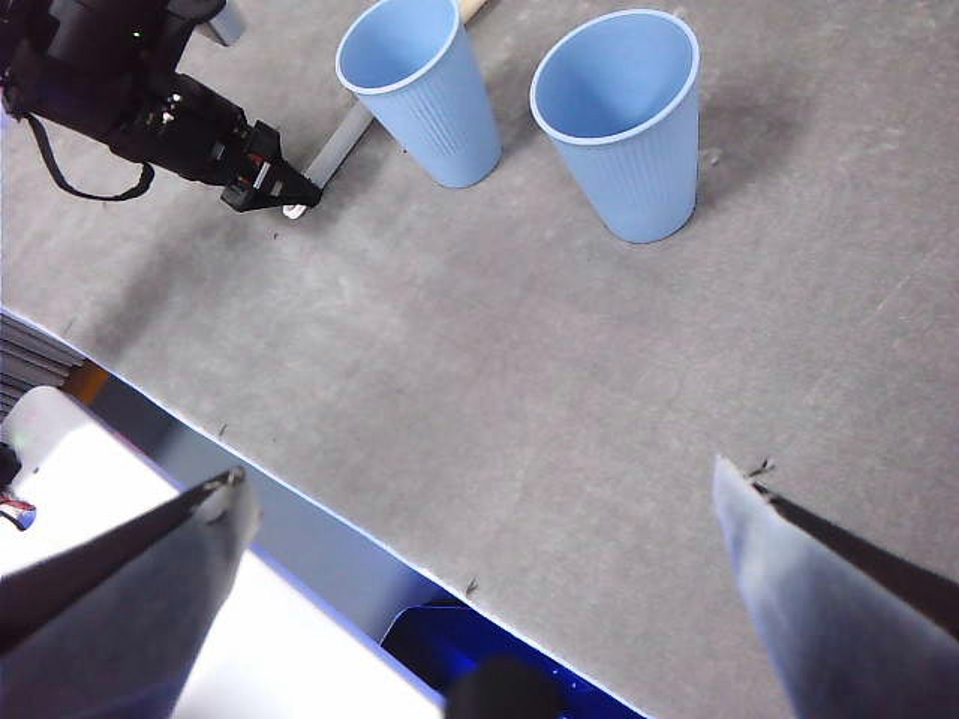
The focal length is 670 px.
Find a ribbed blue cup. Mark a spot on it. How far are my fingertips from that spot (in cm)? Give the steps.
Where the fingertips would meet: pixel (490, 487), depth ≈ 13.4 cm
Ribbed blue cup: pixel (405, 56), depth ≈ 44.2 cm
Ahead = object depth - fingertip depth = 44.2 - 13.4 = 30.8 cm
Right of the fingertips ≈ -5.6 cm
Down from the fingertips ≈ -22.3 cm
Total distance = √(ahead² + right² + down²) = √(30.8² + (-5.6)² + (-22.3)²) = 38.4 cm
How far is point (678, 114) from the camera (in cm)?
31.4
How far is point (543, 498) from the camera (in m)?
0.369
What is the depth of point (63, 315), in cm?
59.6
